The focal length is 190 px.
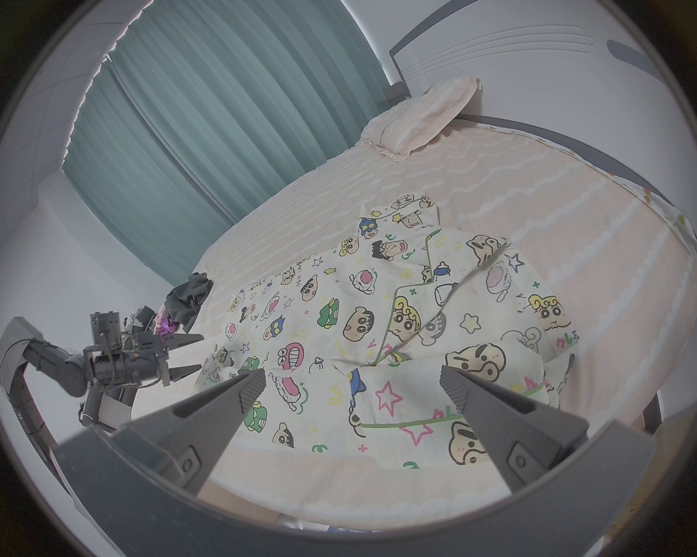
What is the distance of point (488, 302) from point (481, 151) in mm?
422

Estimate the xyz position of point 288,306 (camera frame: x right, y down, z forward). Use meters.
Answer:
(-0.111, 0.052, 0.340)

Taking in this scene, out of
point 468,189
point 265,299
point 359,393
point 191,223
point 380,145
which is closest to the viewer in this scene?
point 359,393

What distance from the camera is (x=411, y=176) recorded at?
16.55 inches

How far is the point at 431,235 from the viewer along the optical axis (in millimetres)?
227

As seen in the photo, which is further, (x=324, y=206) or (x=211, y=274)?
(x=211, y=274)

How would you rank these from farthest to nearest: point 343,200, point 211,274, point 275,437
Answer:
point 211,274 → point 343,200 → point 275,437

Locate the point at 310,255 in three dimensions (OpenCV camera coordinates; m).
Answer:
(-0.084, -0.052, 0.414)

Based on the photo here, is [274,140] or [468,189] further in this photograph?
[274,140]

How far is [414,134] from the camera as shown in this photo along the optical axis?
0.502 m

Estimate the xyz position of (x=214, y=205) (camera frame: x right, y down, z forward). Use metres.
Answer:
(-1.224, -0.671, 1.419)

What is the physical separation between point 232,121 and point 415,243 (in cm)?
165.9

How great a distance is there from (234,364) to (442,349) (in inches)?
13.97

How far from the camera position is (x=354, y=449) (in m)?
0.141

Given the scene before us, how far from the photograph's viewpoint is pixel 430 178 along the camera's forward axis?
0.379 metres

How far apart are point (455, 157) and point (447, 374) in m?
0.510

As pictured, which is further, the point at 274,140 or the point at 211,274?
the point at 274,140

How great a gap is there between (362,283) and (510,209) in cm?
25.9

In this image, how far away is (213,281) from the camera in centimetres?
71.4

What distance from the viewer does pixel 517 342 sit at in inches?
4.79

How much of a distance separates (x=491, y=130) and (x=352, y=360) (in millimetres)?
761

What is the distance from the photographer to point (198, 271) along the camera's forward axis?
3.501 ft

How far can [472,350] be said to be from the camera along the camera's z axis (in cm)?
13.6
